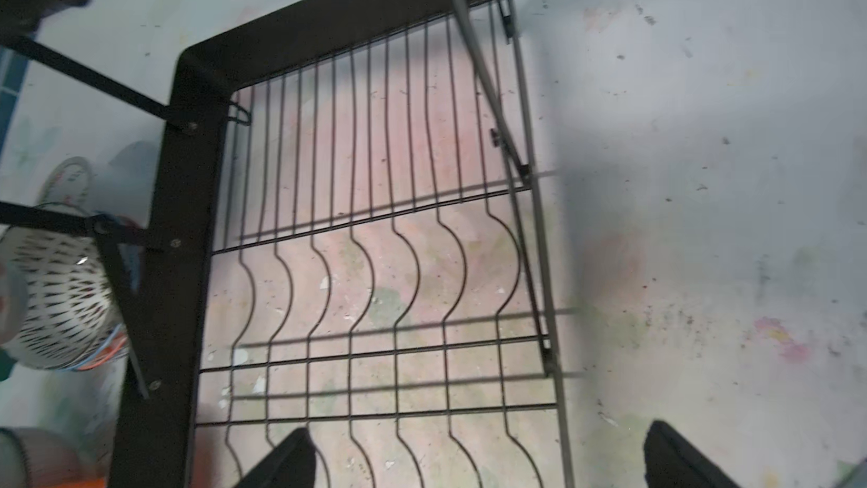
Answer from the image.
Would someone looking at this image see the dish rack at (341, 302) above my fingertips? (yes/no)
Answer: Yes.
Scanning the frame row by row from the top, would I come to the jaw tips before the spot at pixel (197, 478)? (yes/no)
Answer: Yes.
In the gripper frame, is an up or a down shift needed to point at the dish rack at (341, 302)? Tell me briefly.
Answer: Go down.
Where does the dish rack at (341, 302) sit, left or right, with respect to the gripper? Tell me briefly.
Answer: From what I can see, left.
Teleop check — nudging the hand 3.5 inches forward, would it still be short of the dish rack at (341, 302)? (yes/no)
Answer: yes
